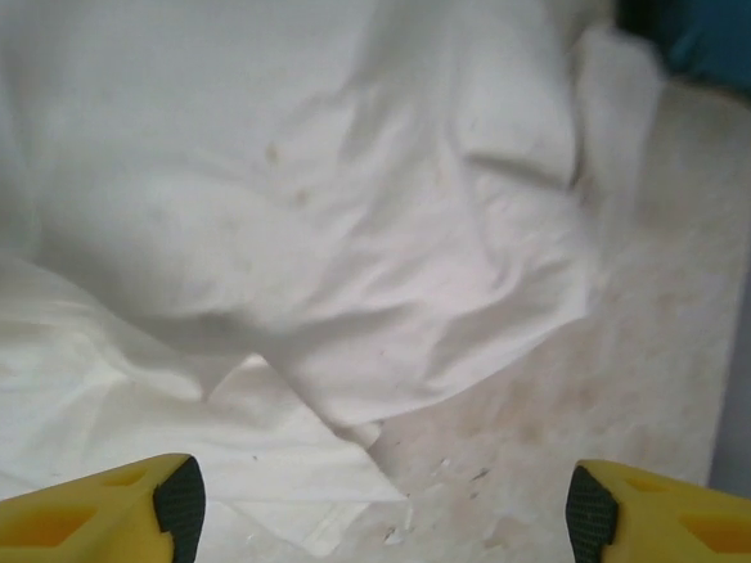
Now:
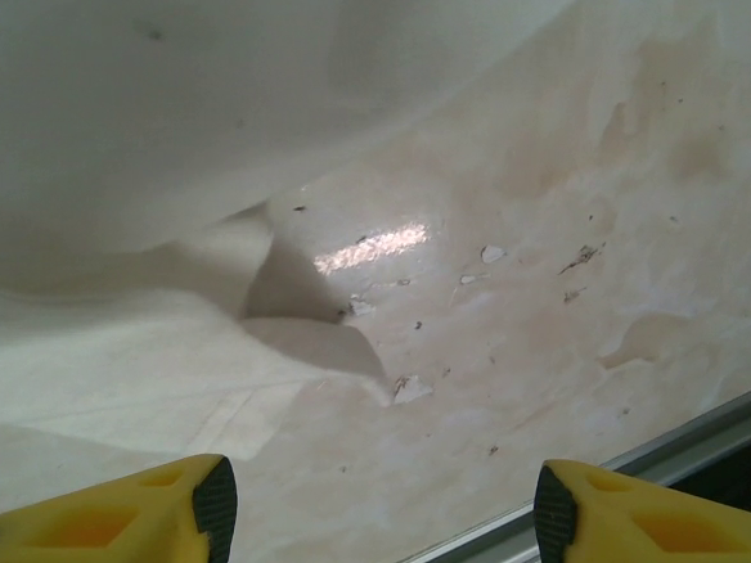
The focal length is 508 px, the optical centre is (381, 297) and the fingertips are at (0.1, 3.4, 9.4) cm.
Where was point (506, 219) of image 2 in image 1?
[455, 446]
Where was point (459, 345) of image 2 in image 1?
[422, 512]
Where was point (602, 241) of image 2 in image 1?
[490, 466]
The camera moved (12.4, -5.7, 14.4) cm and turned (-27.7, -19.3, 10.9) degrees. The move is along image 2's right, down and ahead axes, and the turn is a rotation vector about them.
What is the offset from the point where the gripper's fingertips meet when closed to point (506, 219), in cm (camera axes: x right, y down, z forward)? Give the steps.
Match in image 1: (455, 446)
Lens distortion: small
With the camera's turn undone = (455, 446) rotated by (27.7, 19.3, -10.9) degrees = (652, 160)
Parallax in x = 652 - 506 = 146 px
Pixels from centre = 652 - 381 = 271 px
Depth = (focal length * move right - pixels from centre * move ahead) / parallax = (508 * 12.4 - 271 * 14.4) / 146 = (6299.2 - 3902.4) / 146 = 2396.8 / 146 = 16.4 cm
Right of the camera = (x - centre x) * depth / focal length = (506 - 381) * 16.4 / 508 = 4.0 cm
Down from the camera = (y - centre y) * depth / focal length = (219 - 297) * 16.4 / 508 = -2.5 cm
Offset = (right, down, depth) - fingertips = (4.0, -2.5, 16.4) - (0.1, 3.4, 9.4) = (3.9, -5.9, 7.0) cm
Between the fingers? no
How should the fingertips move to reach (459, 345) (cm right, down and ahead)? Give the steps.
Match in image 1: (422, 512)
Lens distortion: small
With the camera's turn undone = (422, 512) rotated by (27.7, 19.3, -10.9) degrees = (616, 233)
Parallax in x = 616 - 459 = 157 px
Pixels from centre = 616 - 381 = 235 px
Depth = (focal length * move right - pixels from centre * move ahead) / parallax = (508 * 12.4 - 235 * 14.4) / 157 = (6299.2 - 3384) / 157 = 2915.2 / 157 = 18.6 cm
Right of the camera = (x - centre x) * depth / focal length = (459 - 381) * 18.6 / 508 = 2.9 cm
Down from the camera = (y - centre y) * depth / focal length = (345 - 297) * 18.6 / 508 = 1.8 cm
Offset = (right, down, depth) - fingertips = (2.9, 1.8, 18.6) - (0.1, 3.4, 9.4) = (2.8, -1.6, 9.2) cm
Between the fingers? no
